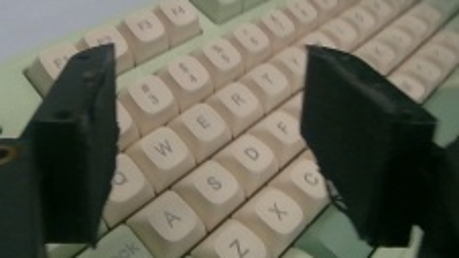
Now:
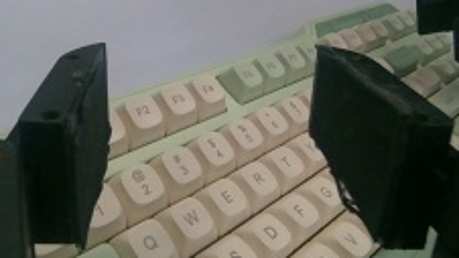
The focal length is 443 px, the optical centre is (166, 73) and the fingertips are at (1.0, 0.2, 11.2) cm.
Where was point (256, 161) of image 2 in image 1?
[236, 82]
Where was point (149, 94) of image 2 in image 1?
[112, 24]
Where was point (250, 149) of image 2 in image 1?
[228, 70]
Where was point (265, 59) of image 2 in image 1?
out of view
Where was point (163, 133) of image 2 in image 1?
[131, 63]
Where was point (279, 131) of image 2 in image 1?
[259, 47]
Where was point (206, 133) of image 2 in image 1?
[177, 57]
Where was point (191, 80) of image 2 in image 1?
[159, 4]
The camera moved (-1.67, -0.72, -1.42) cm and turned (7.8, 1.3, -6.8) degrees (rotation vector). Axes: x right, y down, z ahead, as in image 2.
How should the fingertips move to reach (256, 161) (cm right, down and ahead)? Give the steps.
Same point in image 1: (236, 82)
Lens distortion: small
Corrected for the turn = (236, 82) rotated by (-7.8, -1.3, 6.8) degrees = (221, 150)
Parallax in x = 221 − 256 = -35 px
Pixels from centre = 221 − 166 = 55 px
Depth = (focal length × move right − pixels from centre × move ahead) / parallax = (443 × (-1.67) − 55 × (-1.42)) / (-35) = (-739.81 − (-78.1)) / (-35) = -661.71 / (-35) = 18.9 cm
Right of the camera = (x − centre x) × depth / focal length = (256 − 166) × 18.9 / 443 = 3.8 cm
Down from the camera = (y − centre y) × depth / focal length = (161 − 73) × 18.9 / 443 = 3.8 cm
Offset = (right, down, depth) − fingertips = (3.8, 3.8, 18.9) − (1.0, 0.2, 11.2) = (2.8, 3.6, 7.7) cm
Would the fingertips close on that exact spot? no
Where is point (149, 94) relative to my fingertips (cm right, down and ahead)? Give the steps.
Same point in image 1: (112, 24)
Lens distortion: small
Corrected for the turn = (112, 24) rotated by (-7.8, -1.3, 6.8) degrees = (105, 78)
Parallax in x = 105 − 149 = -44 px
Pixels from centre = 105 − 166 = -61 px
Depth = (focal length × move right − pixels from centre × move ahead) / parallax = (443 × (-1.67) − (-61) × (-1.42)) / (-44) = (-739.81 − 86.62) / (-44) = -826.43 / (-44) = 18.8 cm
Right of the camera = (x − centre x) × depth / focal length = (149 − 166) × 18.8 / 443 = -0.7 cm
Down from the camera = (y − centre y) × depth / focal length = (94 − 73) × 18.8 / 443 = 0.9 cm
Offset = (right, down, depth) − fingertips = (-0.7, 0.9, 18.8) − (1.0, 0.2, 11.2) = (-1.7, 0.7, 7.6) cm
Would the fingertips close on that exact spot? no
